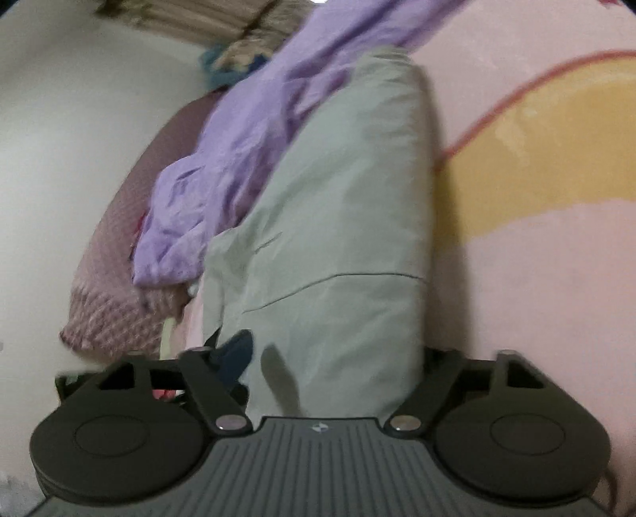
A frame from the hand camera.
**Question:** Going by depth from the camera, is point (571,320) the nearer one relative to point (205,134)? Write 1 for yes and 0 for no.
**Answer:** 1

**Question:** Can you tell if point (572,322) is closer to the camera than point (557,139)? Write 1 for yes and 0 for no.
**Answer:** 1

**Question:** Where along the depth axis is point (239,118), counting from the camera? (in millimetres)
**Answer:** 747 mm

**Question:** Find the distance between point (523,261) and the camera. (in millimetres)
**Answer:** 111 mm

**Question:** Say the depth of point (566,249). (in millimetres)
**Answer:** 94 mm

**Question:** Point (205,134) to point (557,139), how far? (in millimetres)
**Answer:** 1485 mm

